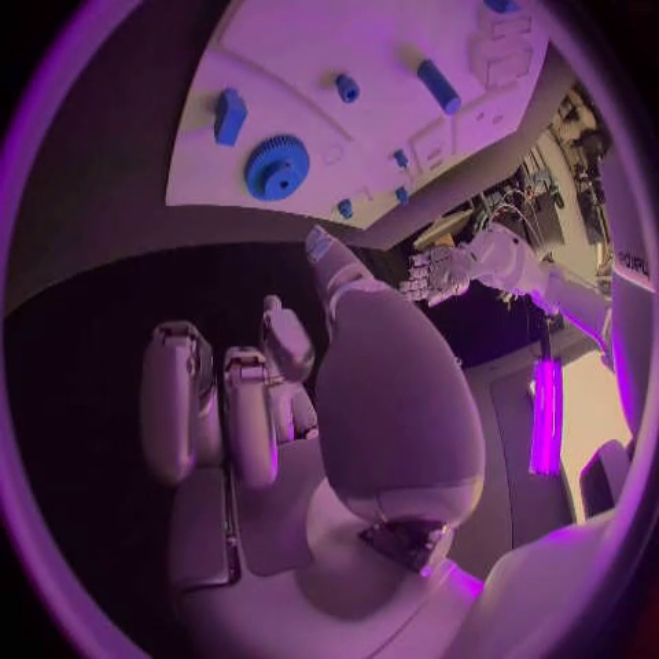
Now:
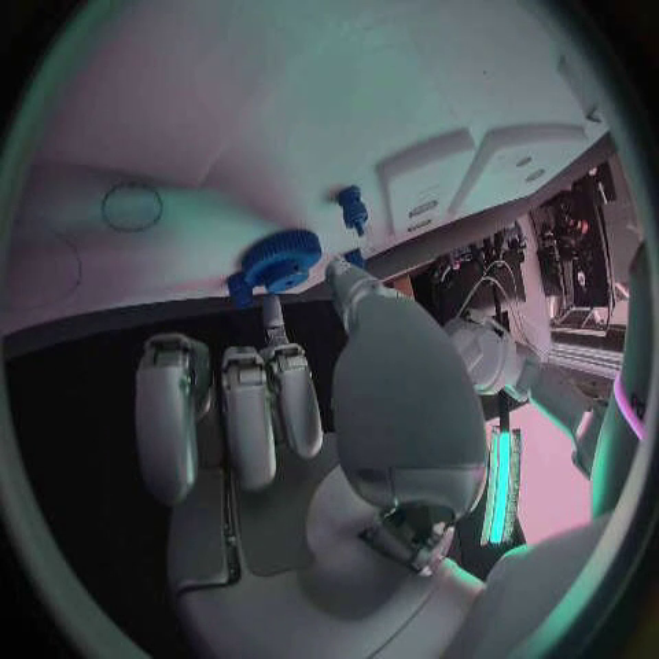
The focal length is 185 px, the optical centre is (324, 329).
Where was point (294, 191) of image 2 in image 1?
[379, 153]
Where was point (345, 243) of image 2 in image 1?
[396, 181]
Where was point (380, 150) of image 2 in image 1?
[409, 134]
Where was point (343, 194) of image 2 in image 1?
[396, 153]
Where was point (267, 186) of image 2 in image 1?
[371, 151]
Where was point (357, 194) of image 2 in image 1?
[403, 152]
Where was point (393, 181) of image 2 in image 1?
[416, 145]
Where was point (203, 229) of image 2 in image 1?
[345, 168]
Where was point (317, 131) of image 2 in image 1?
[389, 132]
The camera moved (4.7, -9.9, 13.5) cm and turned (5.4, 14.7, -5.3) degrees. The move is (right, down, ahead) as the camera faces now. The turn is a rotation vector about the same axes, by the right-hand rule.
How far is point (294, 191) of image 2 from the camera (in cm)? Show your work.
In image 1: (379, 153)
Lens distortion: too large to triangulate
Depth ≈ 7.9 cm
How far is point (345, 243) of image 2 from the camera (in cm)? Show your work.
In image 1: (396, 181)
Lens distortion: too large to triangulate
Depth ≈ 16.9 cm
